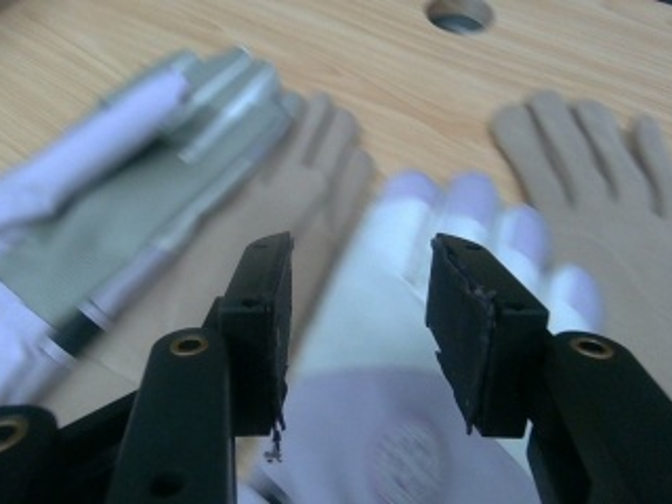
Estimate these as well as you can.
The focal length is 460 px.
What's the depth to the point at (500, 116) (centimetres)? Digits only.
28
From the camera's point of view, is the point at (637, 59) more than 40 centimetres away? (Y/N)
N
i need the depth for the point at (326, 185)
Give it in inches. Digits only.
10
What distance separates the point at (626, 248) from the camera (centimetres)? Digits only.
24
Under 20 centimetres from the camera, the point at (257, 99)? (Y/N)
N
